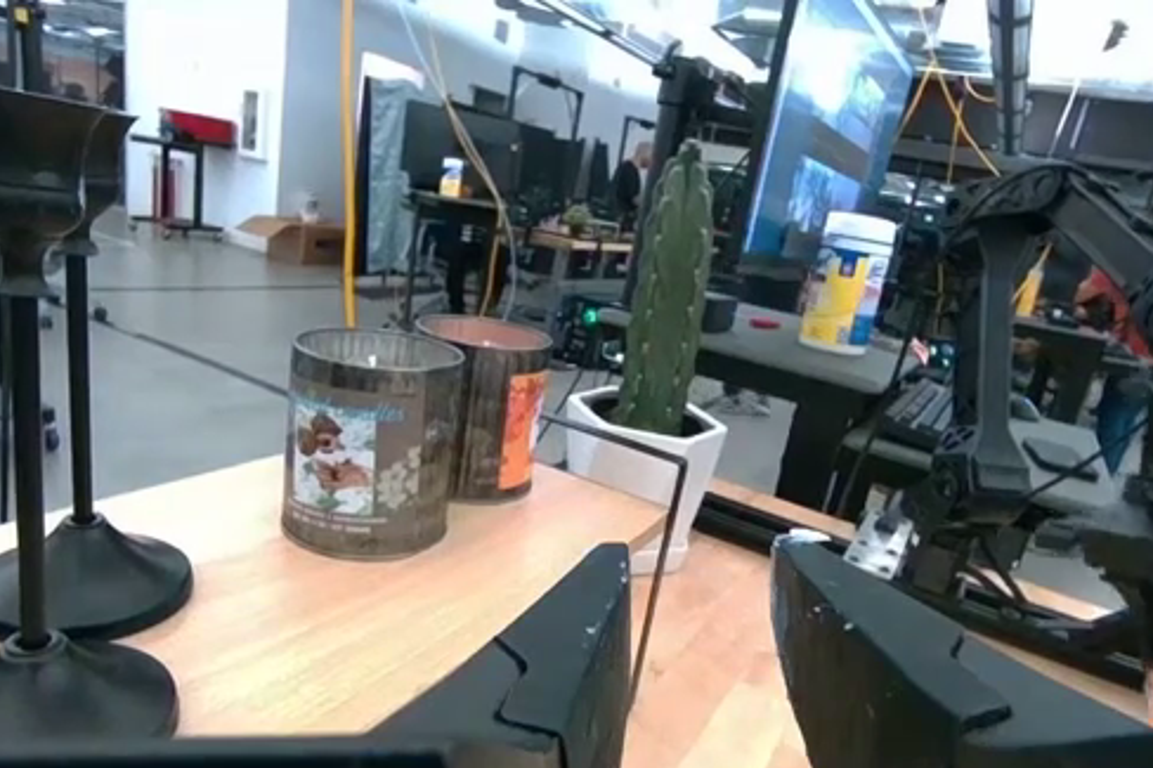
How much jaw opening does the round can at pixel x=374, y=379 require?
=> 69 millimetres.
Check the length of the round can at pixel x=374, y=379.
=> 106 millimetres.
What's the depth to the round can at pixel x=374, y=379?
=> 314 millimetres.
